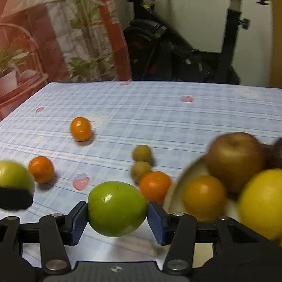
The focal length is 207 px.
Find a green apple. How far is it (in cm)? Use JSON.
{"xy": [117, 212], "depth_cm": 12.9}
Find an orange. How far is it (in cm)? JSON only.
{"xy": [204, 199], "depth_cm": 16.4}
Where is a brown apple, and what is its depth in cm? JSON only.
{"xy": [234, 160], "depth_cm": 16.5}
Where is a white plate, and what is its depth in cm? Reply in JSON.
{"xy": [176, 185], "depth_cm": 20.4}
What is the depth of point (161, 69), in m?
1.148
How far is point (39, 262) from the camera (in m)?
0.184
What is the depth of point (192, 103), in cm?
35.9
